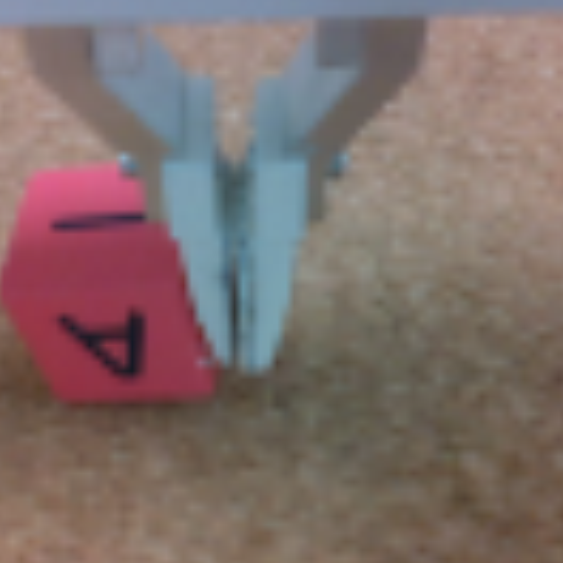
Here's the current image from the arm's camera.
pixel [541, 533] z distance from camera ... 17.4 cm
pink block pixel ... [89, 285]
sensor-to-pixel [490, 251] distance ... 22.1 cm
